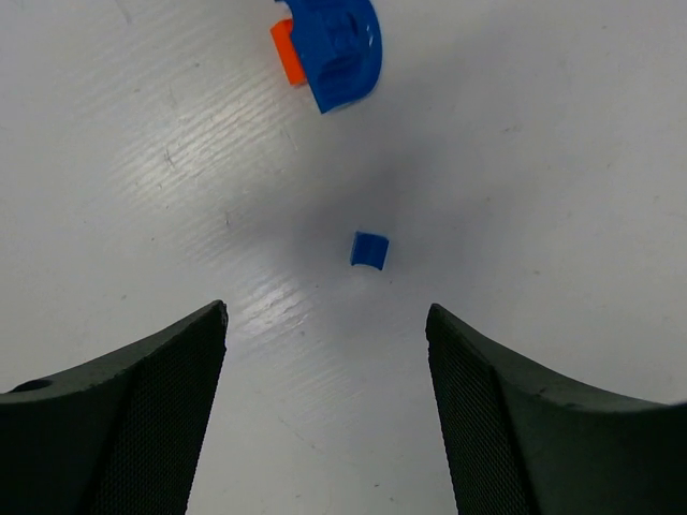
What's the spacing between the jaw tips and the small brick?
around 66 mm
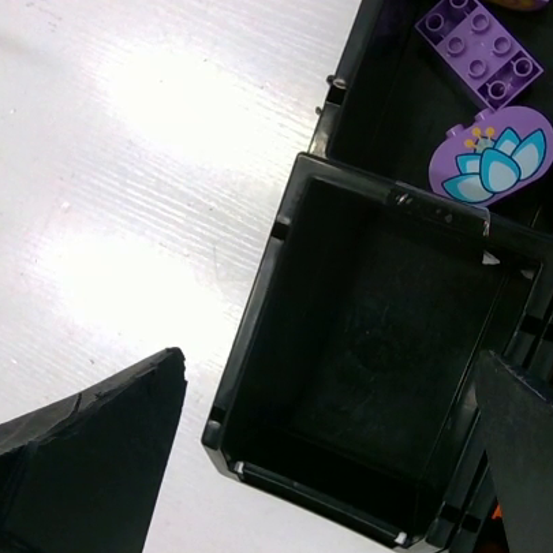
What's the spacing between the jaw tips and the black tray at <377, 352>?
around 163 mm
